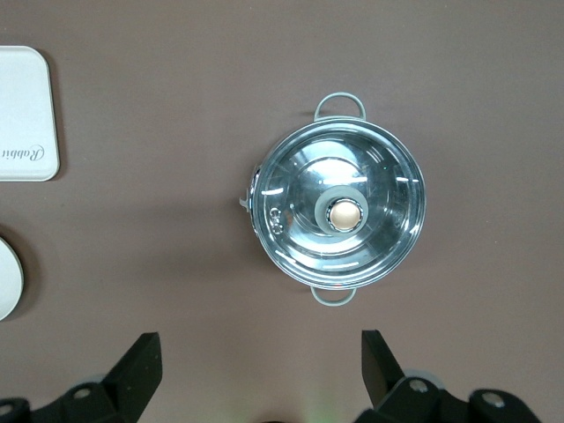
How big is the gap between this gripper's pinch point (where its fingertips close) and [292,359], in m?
0.55

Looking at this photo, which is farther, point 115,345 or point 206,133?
point 115,345

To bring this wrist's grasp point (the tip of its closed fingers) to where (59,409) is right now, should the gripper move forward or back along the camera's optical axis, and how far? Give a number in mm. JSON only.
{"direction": "back", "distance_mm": 66}

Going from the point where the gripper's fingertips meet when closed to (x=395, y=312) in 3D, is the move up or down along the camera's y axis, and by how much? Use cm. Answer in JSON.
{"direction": "down", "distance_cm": 13.0}

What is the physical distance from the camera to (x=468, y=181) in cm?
59.7

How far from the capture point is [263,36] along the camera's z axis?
552 millimetres

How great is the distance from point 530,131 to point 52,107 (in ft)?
2.67

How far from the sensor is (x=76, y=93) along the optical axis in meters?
0.57

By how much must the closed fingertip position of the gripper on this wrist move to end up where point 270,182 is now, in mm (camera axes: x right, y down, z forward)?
(-9, -105, 346)

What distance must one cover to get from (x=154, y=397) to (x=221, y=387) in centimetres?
13.9

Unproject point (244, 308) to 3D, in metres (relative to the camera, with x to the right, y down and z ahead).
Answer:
(-0.075, 0.182, 0.647)

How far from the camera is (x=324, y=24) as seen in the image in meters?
0.55

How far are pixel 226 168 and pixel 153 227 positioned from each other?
6.81 inches

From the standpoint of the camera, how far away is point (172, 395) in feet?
2.25

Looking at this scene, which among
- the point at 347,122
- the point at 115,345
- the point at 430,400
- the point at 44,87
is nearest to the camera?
the point at 430,400

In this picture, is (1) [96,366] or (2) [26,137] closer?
(2) [26,137]

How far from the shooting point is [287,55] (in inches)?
21.96

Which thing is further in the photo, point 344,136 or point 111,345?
point 111,345

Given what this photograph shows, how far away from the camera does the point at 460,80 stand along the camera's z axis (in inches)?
22.19

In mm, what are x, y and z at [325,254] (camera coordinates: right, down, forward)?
(66, 66, 547)

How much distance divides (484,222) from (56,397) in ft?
2.96

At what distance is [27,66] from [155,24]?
0.22 metres

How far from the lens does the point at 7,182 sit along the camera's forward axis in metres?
0.60

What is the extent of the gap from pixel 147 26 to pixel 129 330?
54.9 centimetres

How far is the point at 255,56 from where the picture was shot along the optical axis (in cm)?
55.8

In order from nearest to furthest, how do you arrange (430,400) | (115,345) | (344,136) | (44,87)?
(430,400), (344,136), (44,87), (115,345)

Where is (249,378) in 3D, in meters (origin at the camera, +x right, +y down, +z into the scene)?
(-0.069, 0.330, 0.677)
